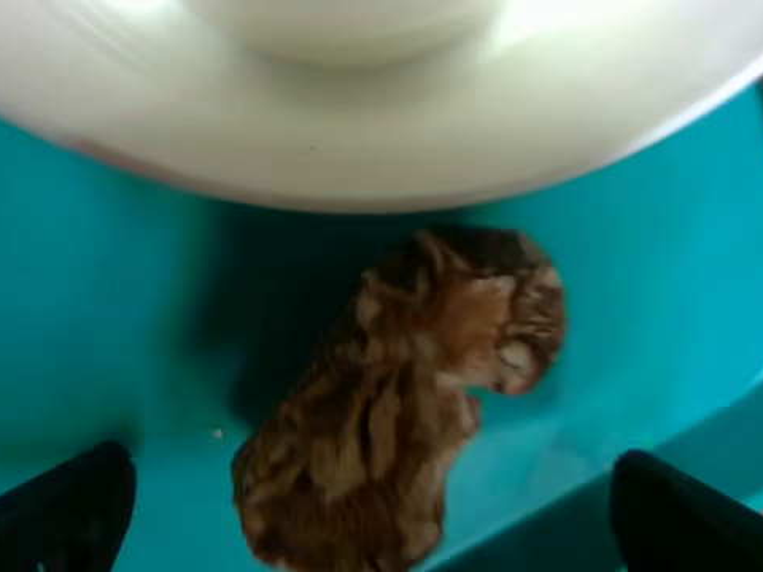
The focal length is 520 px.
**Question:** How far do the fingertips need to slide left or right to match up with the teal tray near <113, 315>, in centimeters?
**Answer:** Left 4.8 cm

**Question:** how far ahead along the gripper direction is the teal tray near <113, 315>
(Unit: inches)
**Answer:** 0.5 in

